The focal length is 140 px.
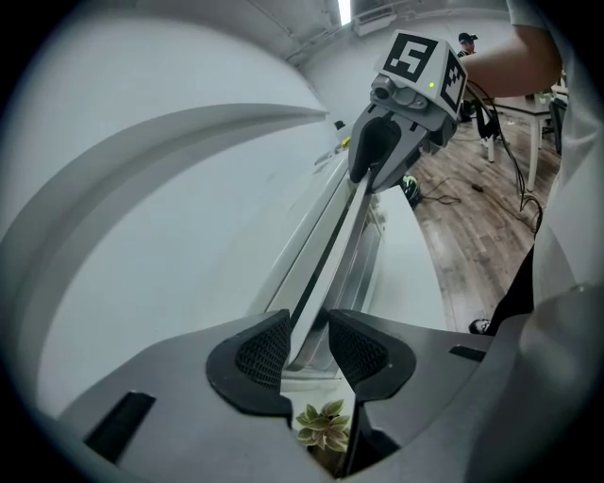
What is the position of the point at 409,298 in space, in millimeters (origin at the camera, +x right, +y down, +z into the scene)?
(220, 124, 254)

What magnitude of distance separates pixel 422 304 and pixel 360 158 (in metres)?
0.297

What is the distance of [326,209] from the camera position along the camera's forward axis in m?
0.177

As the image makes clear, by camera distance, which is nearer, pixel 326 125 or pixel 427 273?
pixel 427 273

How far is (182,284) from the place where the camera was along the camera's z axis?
14.29 inches

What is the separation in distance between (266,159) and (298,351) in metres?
1.005

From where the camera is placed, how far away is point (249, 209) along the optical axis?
65.8cm

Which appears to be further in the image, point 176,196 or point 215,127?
point 215,127

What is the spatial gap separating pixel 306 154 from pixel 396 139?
1.471 metres

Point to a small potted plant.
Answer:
(323,424)

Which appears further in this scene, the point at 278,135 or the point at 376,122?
the point at 278,135

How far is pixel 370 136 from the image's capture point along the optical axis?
0.160m

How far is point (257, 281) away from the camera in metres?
0.124

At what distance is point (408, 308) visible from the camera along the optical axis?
0.790 ft

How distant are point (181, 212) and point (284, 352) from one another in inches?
22.01

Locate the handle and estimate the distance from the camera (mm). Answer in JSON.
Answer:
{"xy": [342, 243], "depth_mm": 136}

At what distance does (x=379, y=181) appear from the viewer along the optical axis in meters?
0.155

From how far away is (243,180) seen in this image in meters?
0.669

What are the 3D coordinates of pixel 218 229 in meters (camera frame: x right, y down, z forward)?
(-0.342, -0.043, 0.512)
